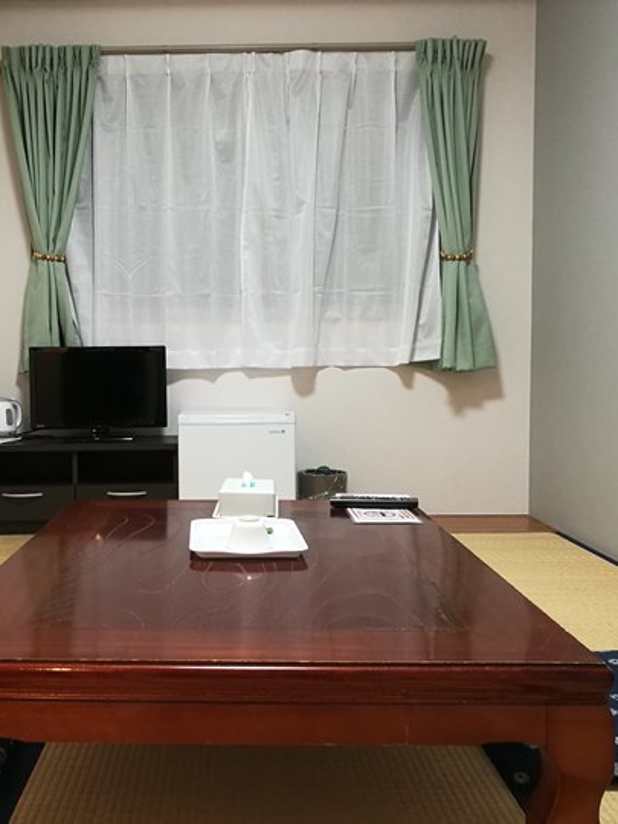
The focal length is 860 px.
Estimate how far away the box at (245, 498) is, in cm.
200.3
